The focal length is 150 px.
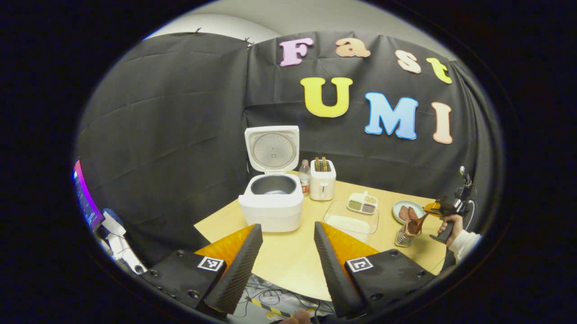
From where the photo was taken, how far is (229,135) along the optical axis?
44.27 inches

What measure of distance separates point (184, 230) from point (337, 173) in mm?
1337

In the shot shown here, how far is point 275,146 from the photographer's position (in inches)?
27.70

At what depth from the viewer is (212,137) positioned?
981 millimetres

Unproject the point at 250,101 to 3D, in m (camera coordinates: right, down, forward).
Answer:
(-0.354, -0.643, 1.165)

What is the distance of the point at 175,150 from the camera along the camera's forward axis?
724 millimetres

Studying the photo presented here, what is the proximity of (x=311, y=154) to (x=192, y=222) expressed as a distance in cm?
115.7

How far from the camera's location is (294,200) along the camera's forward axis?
1.596ft

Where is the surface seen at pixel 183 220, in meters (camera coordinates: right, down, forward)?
(-0.814, 0.495, 0.791)

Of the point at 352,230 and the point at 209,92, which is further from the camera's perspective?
the point at 209,92

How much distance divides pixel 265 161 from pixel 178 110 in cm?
72.4

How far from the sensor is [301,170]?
2.558 ft

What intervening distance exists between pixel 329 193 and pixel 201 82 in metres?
1.230

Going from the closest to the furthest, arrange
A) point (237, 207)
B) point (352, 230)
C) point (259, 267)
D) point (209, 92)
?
1. point (259, 267)
2. point (352, 230)
3. point (237, 207)
4. point (209, 92)

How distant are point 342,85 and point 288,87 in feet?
1.386

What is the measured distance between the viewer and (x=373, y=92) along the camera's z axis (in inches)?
28.19

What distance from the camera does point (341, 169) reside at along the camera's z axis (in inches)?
40.96

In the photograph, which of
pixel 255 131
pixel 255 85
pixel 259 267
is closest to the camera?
pixel 259 267

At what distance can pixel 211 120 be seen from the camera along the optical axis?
939 mm

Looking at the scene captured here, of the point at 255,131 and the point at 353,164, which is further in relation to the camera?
the point at 353,164

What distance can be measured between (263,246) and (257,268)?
116 mm

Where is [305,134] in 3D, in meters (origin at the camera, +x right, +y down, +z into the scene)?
(0.120, -0.251, 1.062)

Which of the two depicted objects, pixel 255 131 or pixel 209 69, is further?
pixel 209 69
